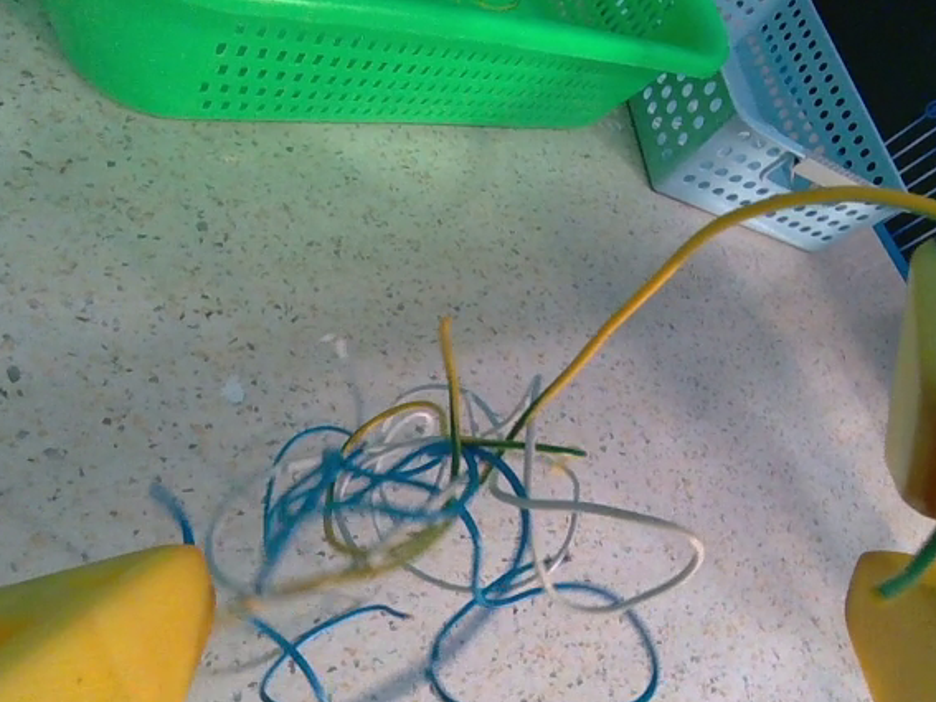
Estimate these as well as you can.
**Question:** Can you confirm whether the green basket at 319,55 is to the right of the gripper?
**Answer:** No.

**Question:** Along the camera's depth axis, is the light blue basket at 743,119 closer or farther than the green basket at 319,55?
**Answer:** Farther.

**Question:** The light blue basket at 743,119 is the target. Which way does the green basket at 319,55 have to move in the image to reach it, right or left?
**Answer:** Right.

